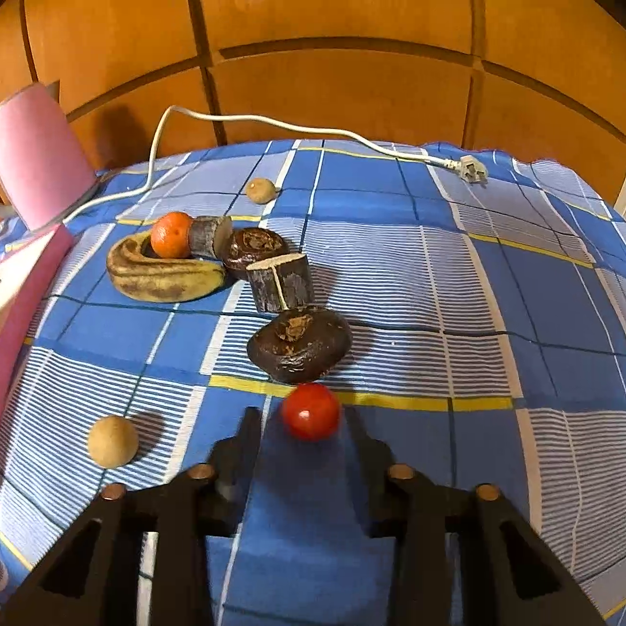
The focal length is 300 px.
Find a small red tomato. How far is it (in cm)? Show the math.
Location: (310, 411)
Edges: (291, 393), (332, 434)
Size in the image = √((332 − 291)² + (434 − 393)²) = 58 px
Physical size ≈ 2.4 cm
Distance from the camera = focal length × physical size / size in the image = 300 × 2.4 / 58 = 12.4 cm
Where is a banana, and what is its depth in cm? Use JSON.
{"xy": [147, 279], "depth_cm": 17.2}
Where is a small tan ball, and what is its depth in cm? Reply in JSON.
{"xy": [112, 440], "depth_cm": 11.2}
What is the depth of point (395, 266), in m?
0.195
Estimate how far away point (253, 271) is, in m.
0.151
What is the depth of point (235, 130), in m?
0.377
